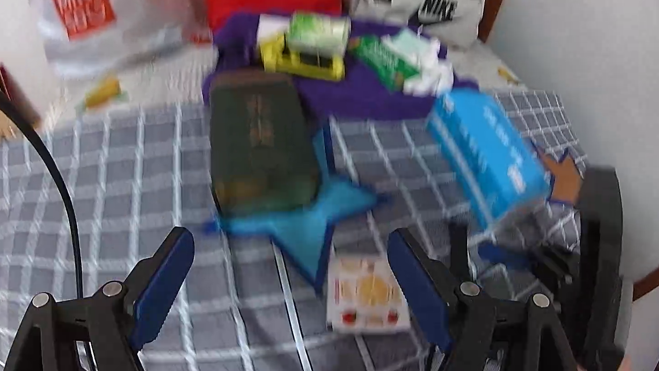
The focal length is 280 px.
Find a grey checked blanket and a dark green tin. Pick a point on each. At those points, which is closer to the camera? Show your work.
Grey checked blanket: pixel (113, 182), depth ≈ 23.8 cm
Dark green tin: pixel (260, 136), depth ≈ 21.0 cm
Compare the depths: 21.0 < 23.8
Closer to the camera: dark green tin
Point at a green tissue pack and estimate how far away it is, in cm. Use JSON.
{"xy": [318, 33], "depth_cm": 31.7}
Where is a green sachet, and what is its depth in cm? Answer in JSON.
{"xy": [379, 61], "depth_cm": 36.4}
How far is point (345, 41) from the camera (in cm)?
31.2
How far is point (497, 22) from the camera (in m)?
0.577
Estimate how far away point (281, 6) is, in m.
0.407
